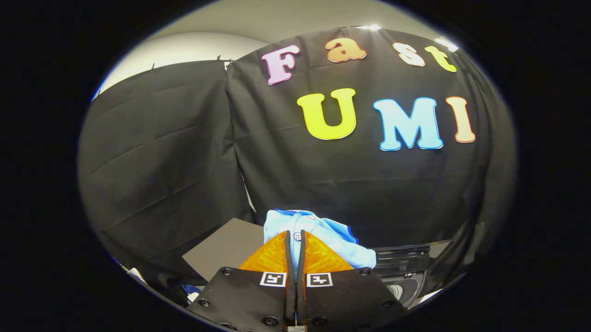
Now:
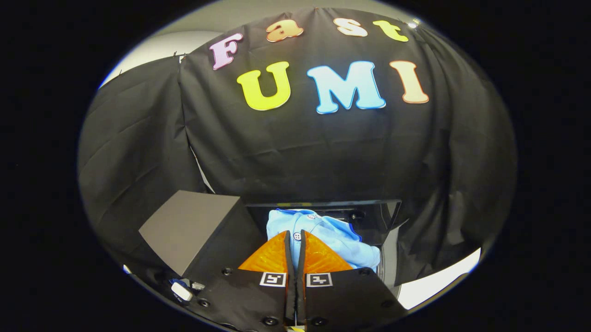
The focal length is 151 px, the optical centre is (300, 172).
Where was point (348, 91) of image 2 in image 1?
[412, 129]
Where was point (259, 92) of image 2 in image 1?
[322, 119]
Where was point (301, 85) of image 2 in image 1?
[366, 118]
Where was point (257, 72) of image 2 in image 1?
[321, 96]
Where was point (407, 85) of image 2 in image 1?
[459, 124]
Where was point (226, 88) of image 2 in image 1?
[284, 108]
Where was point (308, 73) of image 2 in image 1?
[374, 105]
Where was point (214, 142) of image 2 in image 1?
[267, 165]
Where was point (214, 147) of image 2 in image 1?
[266, 170]
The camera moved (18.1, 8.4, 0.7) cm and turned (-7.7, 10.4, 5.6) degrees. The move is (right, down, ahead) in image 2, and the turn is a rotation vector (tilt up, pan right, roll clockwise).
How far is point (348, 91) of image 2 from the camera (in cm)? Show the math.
Same point in image 1: (412, 129)
Lens distortion: too large to triangulate
Estimated depth ≈ 62.6 cm
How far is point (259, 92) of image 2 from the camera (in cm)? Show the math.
Same point in image 1: (322, 119)
Lens distortion: too large to triangulate
Estimated depth ≈ 73.9 cm
